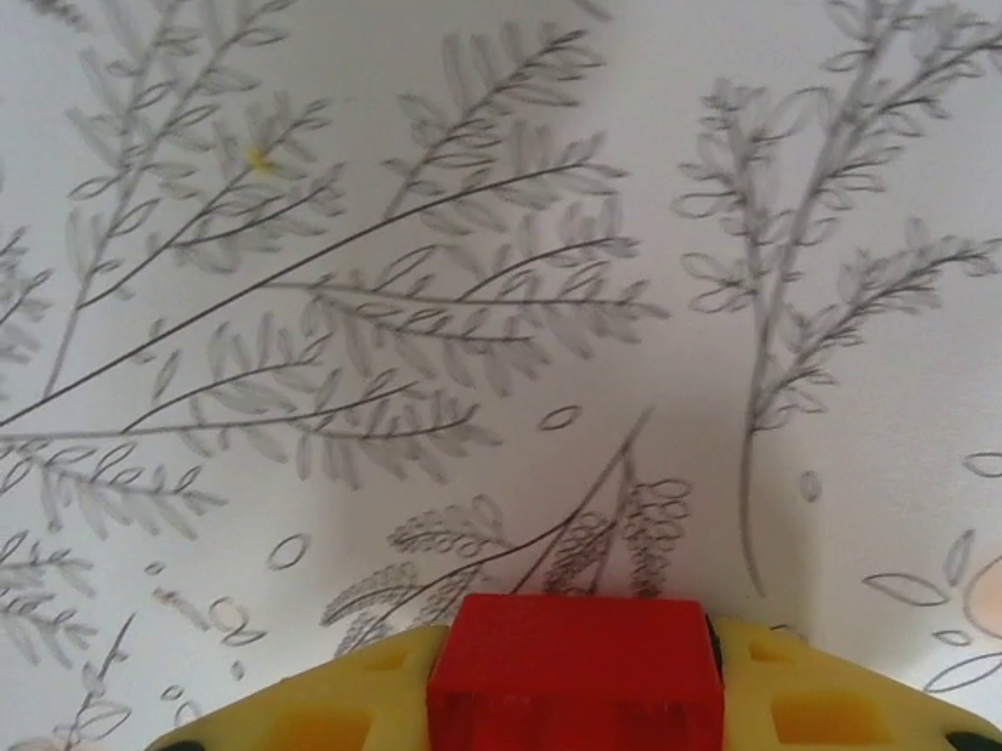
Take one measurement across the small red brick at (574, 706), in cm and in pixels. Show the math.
Actual span ≈ 3.1 cm
Edge pixels: (429, 706), (724, 706)
Span in the image = 724 − 429 = 295 px
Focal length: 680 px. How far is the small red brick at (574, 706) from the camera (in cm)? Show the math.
Depth = focal length × actual span ÷ span in the image = 680 × 3.1 ÷ 295 = 7.1 cm
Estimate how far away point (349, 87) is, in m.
0.086
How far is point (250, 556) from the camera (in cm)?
10.4
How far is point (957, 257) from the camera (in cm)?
7.9
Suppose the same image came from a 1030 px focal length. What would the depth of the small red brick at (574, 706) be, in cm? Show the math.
Depth = focal length × actual span ÷ span in the image = 1030 × 3.1 ÷ 295 = 10.8 cm
